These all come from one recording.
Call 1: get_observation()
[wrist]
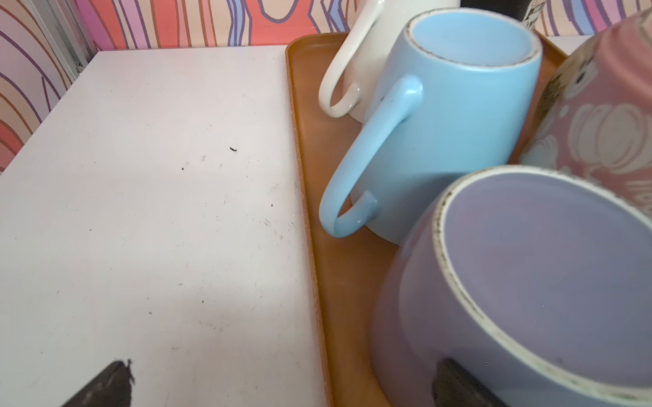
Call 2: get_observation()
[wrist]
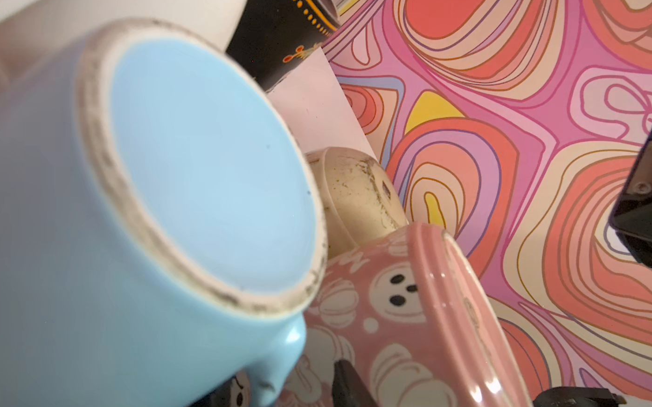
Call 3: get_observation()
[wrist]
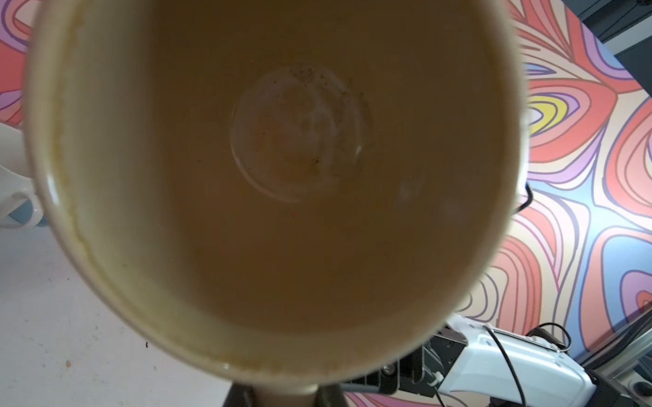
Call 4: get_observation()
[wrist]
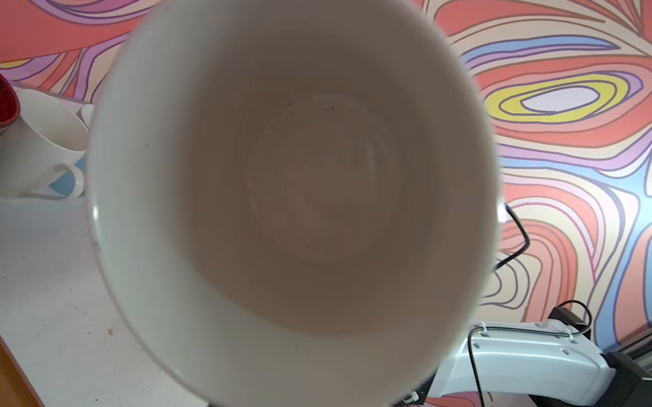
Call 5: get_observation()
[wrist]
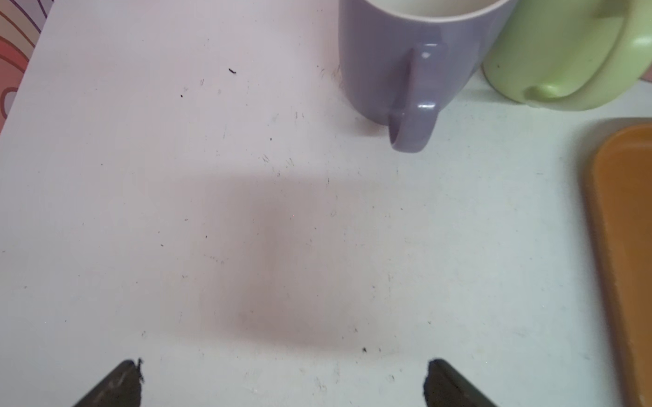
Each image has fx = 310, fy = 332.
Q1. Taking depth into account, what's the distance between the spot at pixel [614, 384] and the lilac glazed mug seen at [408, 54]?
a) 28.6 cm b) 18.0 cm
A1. b

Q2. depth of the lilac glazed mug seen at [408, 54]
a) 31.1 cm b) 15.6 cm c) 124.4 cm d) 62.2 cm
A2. b

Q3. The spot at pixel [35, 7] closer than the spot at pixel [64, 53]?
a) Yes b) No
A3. b

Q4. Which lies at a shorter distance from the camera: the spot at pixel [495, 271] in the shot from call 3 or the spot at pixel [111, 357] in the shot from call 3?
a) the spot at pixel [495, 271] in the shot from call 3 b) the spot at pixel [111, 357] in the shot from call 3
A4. b

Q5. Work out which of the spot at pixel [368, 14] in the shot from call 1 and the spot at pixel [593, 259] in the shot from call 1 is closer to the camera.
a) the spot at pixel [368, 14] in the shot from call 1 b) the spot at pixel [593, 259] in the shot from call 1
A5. b

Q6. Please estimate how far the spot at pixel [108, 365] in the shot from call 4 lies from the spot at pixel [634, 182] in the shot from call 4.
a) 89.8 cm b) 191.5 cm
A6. a

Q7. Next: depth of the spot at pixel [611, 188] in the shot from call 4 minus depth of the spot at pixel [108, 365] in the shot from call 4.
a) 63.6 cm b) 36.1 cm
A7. b

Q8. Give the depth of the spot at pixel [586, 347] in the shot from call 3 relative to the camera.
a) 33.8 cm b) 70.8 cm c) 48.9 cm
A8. b

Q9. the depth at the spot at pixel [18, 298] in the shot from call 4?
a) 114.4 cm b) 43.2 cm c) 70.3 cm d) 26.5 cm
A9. d

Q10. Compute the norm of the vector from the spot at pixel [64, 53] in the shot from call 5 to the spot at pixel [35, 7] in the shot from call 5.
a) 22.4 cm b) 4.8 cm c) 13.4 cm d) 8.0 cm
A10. c

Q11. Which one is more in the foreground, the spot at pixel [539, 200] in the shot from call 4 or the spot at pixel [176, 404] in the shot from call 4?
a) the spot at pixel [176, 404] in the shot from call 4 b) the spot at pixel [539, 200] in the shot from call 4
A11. a

